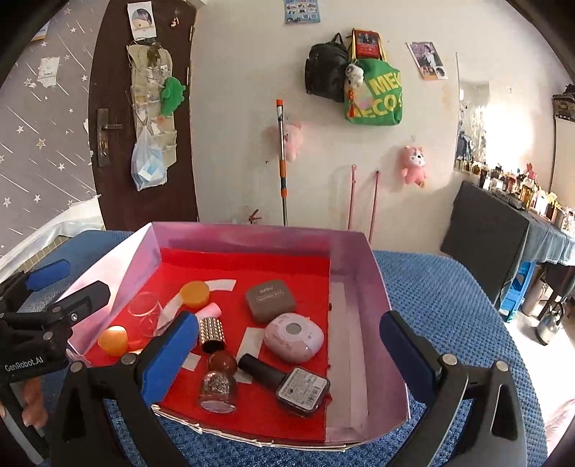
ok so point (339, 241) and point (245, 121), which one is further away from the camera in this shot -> point (245, 121)
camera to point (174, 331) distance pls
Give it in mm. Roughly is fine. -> 84 mm
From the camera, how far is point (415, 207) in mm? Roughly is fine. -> 1236 mm
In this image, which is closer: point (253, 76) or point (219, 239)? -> point (219, 239)
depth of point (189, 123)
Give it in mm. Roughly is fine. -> 1188 mm
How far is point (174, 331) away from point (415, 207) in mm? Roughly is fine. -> 1480 mm
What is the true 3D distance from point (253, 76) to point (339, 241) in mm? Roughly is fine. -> 1285 mm
